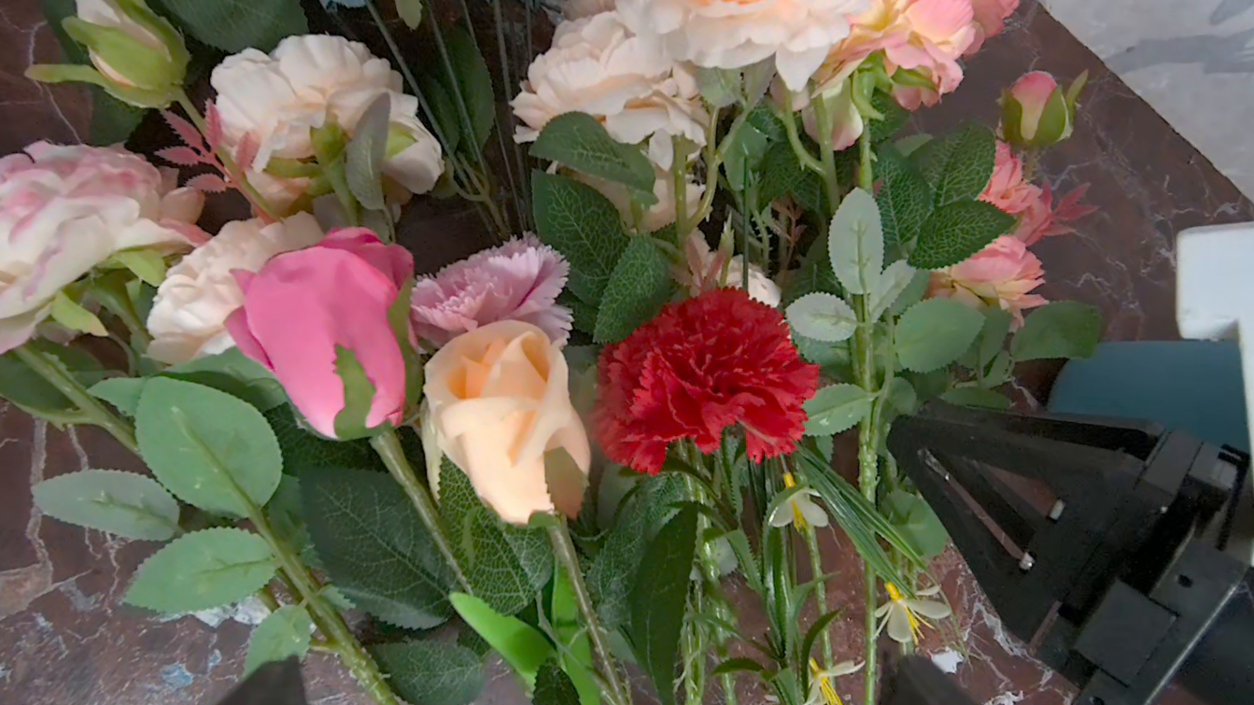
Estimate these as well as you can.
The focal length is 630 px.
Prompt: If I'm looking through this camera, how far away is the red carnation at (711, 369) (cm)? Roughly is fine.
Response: Maybe 19 centimeters.

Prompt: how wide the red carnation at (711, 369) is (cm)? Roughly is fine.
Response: Probably around 7 centimeters.

